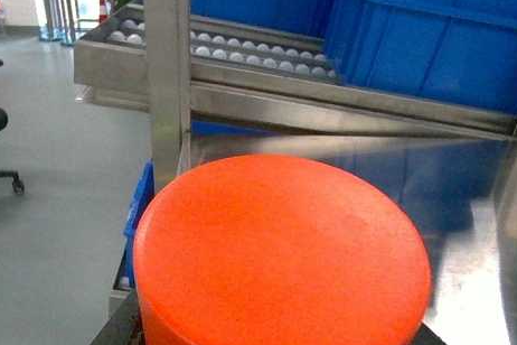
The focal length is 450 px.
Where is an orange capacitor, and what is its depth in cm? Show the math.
Location: (282, 272)
Edges: (141, 308), (425, 308)
Size in the image = 425 - 141 = 284 px
Real size ≈ 4.2 cm
Distance = focal length * real size / size in the image = 450 * 4.2 / 284 = 6.7 cm
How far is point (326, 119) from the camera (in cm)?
74.3
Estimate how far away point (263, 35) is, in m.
1.133
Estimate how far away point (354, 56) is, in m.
0.795
